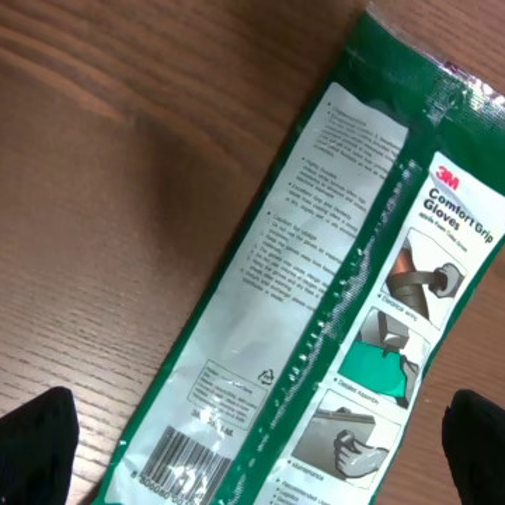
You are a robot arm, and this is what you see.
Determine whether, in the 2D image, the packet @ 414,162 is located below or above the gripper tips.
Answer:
above
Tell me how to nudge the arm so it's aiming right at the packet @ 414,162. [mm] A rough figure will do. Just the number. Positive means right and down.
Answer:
84, -9
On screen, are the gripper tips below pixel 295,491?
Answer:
no
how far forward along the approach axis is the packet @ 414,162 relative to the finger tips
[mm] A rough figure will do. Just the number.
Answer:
170
